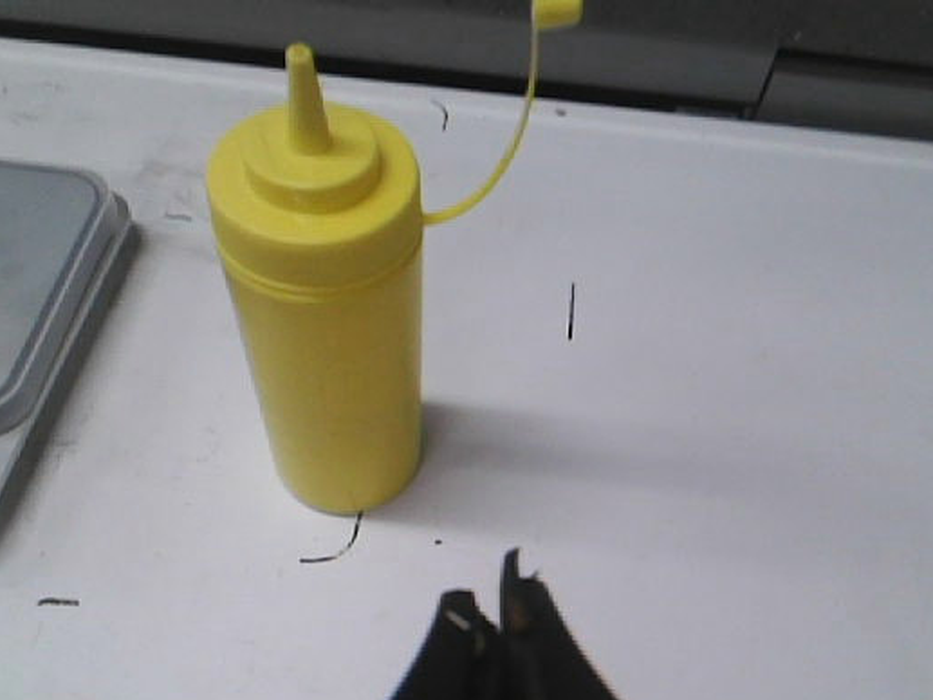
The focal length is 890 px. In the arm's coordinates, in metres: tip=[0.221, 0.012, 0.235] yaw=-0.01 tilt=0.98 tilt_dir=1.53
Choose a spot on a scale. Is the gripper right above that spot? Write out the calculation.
Scale: pixel (18, 248)
Going straight down, the gripper lands: below the image
Error right in the image ≈ -0.198 m
Error up in the image ≈ 0.248 m
Image right, in the arm's axes = (cos(yaw), sin(yaw)) = (cos(-0.01), sin(-0.01)) = (1.000, -0.010)
Image up, in the arm's axes = (-sin(yaw), cos(yaw)) = (0.010, 1.000)
Move = error right × image right + error up × image up = -0.198 × (1.000, -0.010) + 0.248 × (0.010, 1.000) = (-0.196, 0.250) m
Target = tip + move = (0.221, 0.012) + (-0.196, 0.250) = (0.025, 0.262) m
Distance to move = √((-0.196)² + 0.250²) = 0.318 m
Lined up (within 0.02 m)? 0.318 ≥ 0.02, so no
